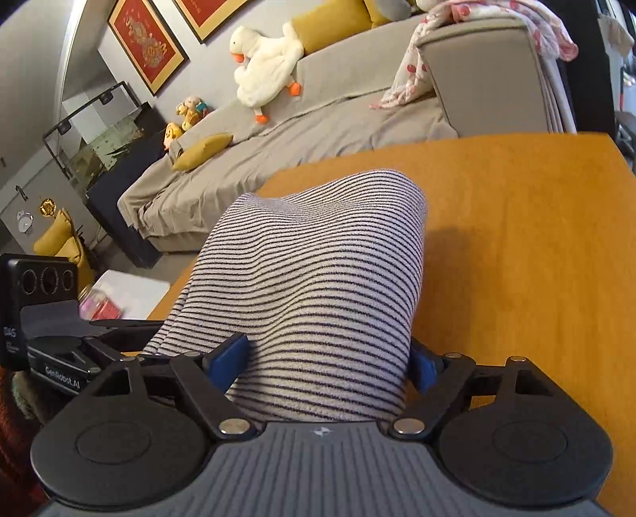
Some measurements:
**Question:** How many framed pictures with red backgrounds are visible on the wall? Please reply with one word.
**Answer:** Two

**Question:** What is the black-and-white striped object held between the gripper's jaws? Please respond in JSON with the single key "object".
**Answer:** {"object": "cloth"}

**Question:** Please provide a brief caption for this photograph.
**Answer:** Gripper holding fabric in a living room

**Question:** How far is it from the spot at x=185, y=252 over to the table at x=516, y=222? Reply in plain English.
**Answer:** They're about 84.3 inches apart.

